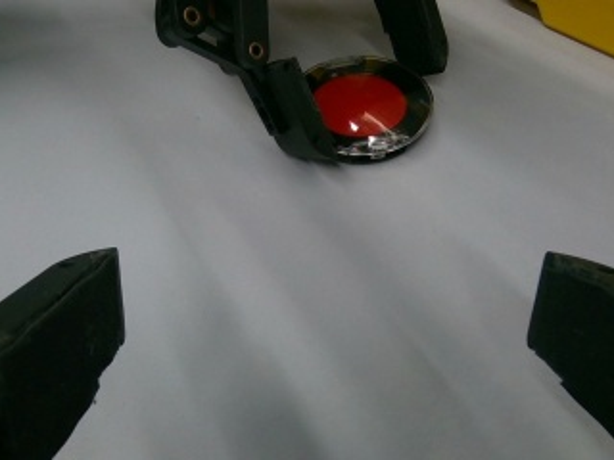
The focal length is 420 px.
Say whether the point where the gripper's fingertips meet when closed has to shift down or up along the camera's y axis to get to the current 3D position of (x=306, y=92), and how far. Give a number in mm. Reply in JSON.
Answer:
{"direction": "up", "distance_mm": 55}

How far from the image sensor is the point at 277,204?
161 millimetres

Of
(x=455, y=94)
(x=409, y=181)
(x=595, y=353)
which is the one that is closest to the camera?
(x=595, y=353)

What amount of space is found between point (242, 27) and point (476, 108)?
0.110 meters

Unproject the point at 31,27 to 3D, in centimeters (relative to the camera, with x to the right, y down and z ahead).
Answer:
(-16.9, -12.4, 24.4)

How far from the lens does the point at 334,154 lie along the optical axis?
16.2 centimetres

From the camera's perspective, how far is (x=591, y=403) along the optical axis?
7.7cm

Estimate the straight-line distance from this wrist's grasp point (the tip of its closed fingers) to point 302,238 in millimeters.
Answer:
39

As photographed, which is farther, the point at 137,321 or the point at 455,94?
the point at 455,94

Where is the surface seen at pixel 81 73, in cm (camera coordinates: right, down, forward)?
(-12.0, -8.4, 21.5)

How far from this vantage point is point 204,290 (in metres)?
0.141

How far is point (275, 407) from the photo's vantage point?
12.0cm

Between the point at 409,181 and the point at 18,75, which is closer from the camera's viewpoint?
the point at 409,181

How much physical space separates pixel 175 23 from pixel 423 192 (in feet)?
0.341

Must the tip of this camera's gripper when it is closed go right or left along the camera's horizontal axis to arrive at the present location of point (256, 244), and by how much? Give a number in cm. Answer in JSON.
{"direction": "left", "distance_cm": 2.1}

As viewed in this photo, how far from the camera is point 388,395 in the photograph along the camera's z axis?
0.121m

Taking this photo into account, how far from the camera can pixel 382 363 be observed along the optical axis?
0.414 ft

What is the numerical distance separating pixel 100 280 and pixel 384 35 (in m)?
0.202

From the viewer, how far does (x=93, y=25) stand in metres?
0.241

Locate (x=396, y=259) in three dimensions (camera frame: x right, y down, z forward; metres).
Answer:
(0.030, 0.010, 0.146)

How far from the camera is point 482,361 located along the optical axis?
0.412ft

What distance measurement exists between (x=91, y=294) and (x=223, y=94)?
6.02 inches

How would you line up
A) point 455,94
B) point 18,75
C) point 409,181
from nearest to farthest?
point 409,181 < point 455,94 < point 18,75

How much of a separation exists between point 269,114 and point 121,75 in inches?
4.37

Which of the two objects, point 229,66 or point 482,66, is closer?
point 229,66

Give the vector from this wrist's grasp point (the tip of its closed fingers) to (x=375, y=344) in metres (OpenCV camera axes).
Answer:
(0.018, 0.029, 0.017)

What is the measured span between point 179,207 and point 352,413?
97 millimetres
